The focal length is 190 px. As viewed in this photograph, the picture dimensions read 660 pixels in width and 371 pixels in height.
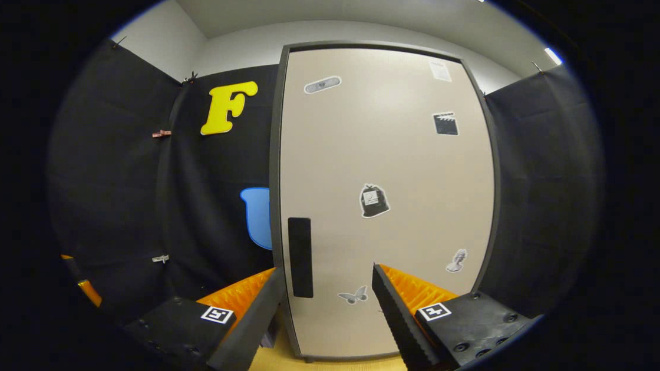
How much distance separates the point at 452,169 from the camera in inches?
9.75

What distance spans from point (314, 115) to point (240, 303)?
27.8cm

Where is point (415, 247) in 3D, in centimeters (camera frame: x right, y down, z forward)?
(12.9, 10.5, 25.2)

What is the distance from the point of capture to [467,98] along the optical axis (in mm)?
243

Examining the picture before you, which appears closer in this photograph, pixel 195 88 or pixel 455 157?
pixel 455 157

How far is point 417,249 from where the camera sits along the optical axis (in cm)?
25.1

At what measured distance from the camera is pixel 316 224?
0.262 metres

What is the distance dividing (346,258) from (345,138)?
20.0 cm

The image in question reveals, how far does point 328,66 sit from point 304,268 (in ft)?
1.250

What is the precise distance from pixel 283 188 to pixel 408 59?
0.350m

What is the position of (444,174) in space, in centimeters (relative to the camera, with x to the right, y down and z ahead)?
(17.3, -1.9, 24.9)

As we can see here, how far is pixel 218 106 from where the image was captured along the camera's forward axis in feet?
2.427

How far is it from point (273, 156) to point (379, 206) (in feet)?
0.571

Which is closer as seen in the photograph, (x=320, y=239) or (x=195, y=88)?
(x=320, y=239)

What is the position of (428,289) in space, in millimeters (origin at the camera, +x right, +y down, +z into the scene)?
(65, 77, 94)

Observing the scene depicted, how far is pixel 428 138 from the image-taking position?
0.830 feet

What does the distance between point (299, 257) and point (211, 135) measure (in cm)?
78.8

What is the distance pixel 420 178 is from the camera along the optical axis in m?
0.254

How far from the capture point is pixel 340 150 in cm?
26.5

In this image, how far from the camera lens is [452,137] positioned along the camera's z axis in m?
0.248
